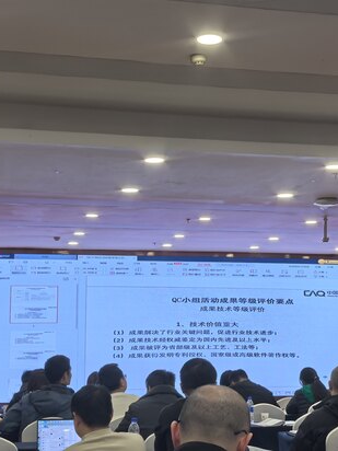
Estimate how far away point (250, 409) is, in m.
7.567
